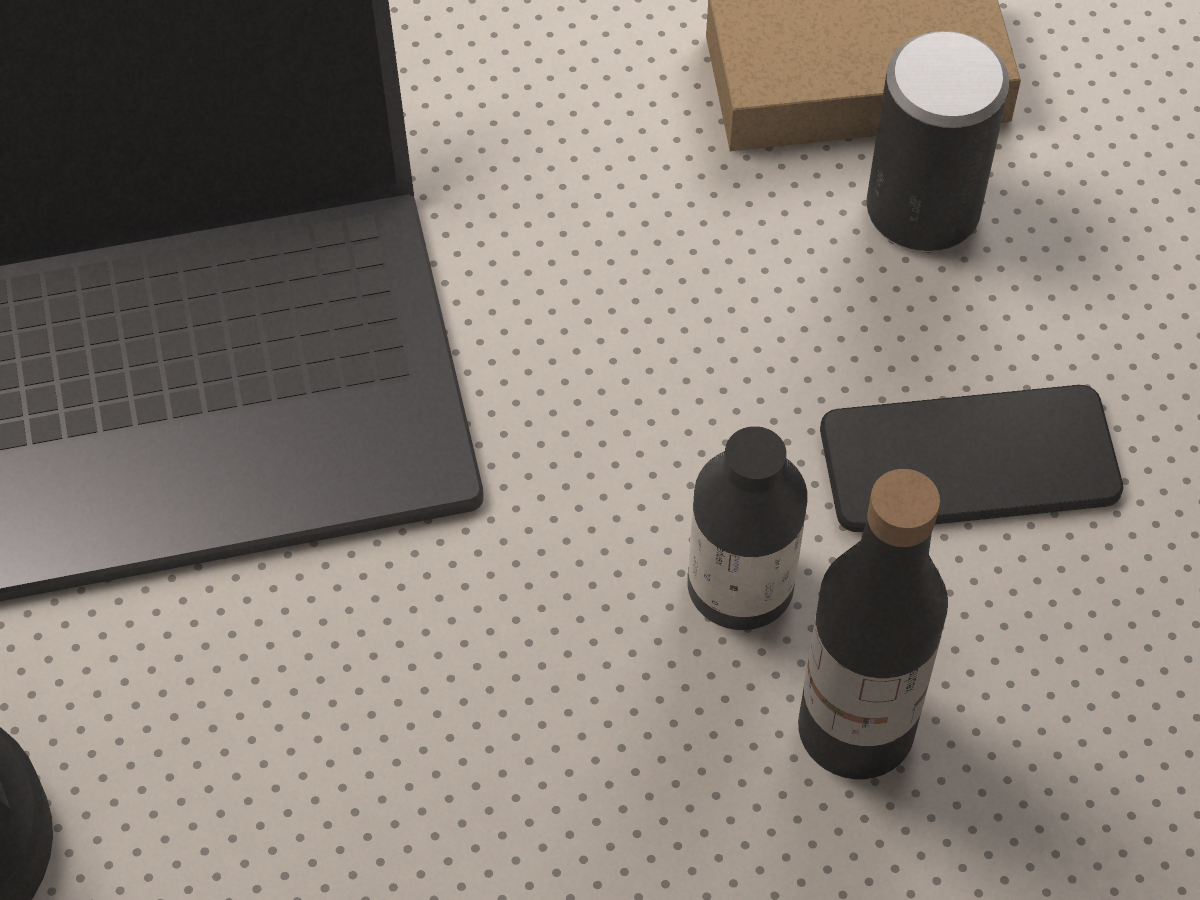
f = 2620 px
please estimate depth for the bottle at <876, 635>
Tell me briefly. I'd estimate 1.20 m.
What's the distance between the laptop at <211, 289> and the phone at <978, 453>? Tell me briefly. Close to 0.43 m.
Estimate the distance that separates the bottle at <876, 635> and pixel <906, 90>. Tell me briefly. The distance is about 0.34 m.
